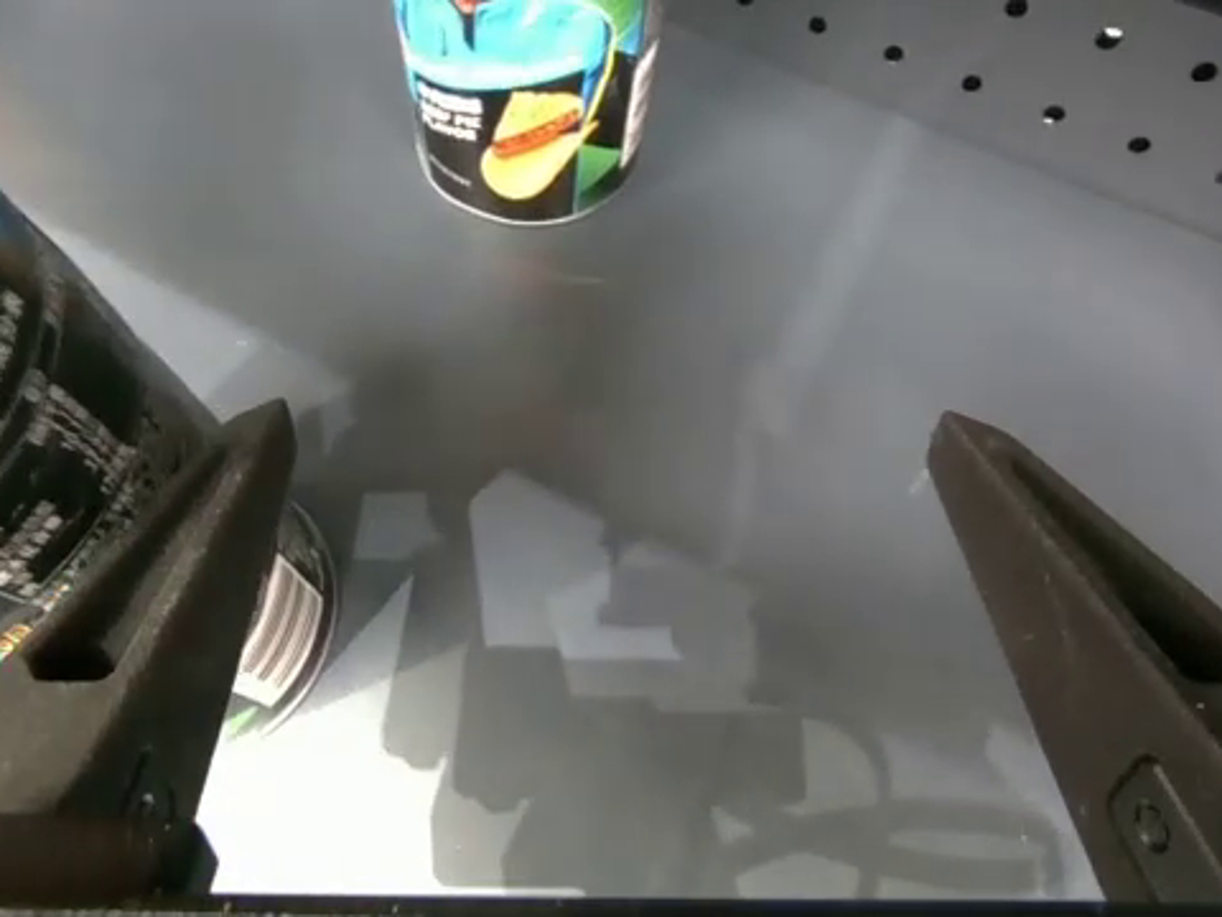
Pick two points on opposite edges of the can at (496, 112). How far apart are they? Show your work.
Real span ≈ 5.8 cm
Edge pixels: (416, 112), (645, 112)
Span in the image = 645 - 416 = 229 px
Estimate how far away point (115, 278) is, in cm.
24.3
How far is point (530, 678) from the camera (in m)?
0.194
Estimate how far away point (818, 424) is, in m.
0.224
